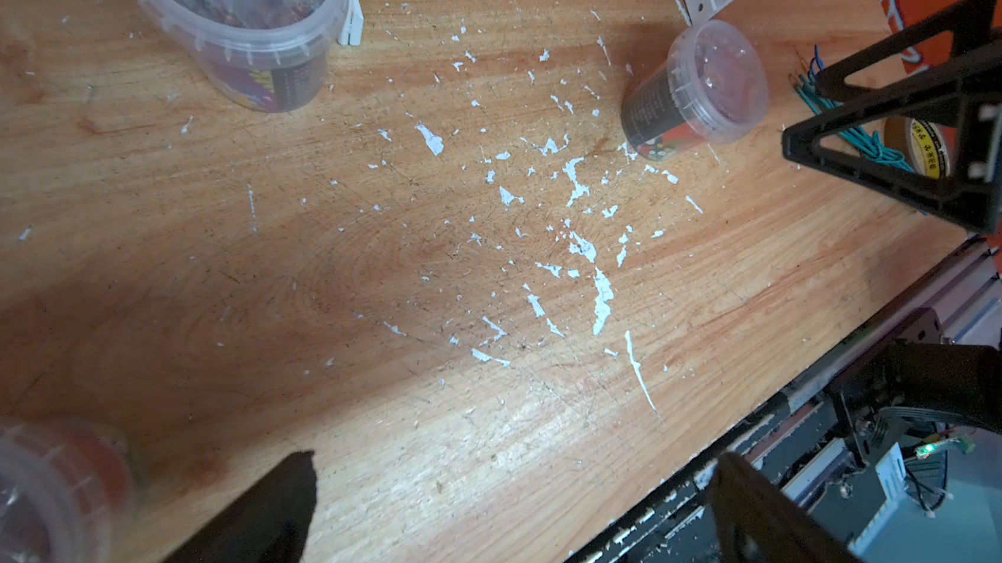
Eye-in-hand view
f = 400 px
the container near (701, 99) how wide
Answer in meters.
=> Looks like 0.061m.
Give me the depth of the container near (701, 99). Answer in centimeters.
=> That's 22.7cm.
